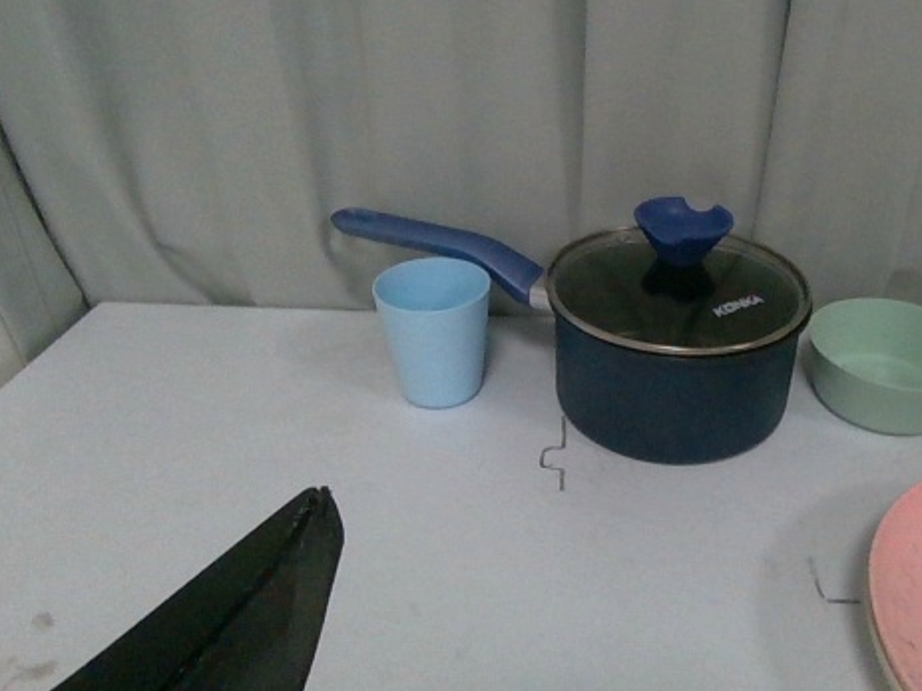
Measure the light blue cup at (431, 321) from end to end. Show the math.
Real span ≈ 10.4 cm
Edge pixels: (431, 257), (431, 407)
Apparent span = 407 - 257 = 150 px
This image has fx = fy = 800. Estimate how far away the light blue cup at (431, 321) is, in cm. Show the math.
Depth = focal length × real span / apparent span = 800 × 10.4 / 150 = 55.5 cm
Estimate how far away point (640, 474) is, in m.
0.50
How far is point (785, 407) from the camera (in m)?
0.54
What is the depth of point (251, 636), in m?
0.08
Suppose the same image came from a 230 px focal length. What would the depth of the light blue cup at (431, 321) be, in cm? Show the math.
Depth = focal length × real span / apparent span = 230 × 10.4 / 150 = 15.9 cm
